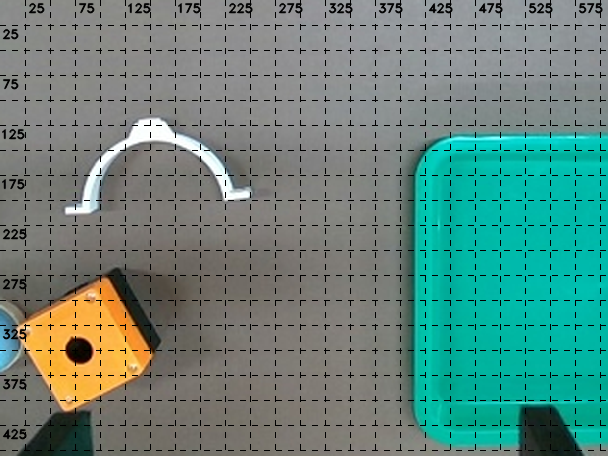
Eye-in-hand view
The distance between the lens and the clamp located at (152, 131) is 59 centimetres.
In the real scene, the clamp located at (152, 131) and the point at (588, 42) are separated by 36 centimetres, point to point.
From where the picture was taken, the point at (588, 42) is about 57 centimetres away.
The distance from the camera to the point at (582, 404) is 63 centimetres.
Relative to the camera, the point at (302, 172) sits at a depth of 61 centimetres.
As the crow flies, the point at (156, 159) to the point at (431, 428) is 32 centimetres.
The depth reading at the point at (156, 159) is 61 centimetres.
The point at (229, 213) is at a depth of 62 centimetres.
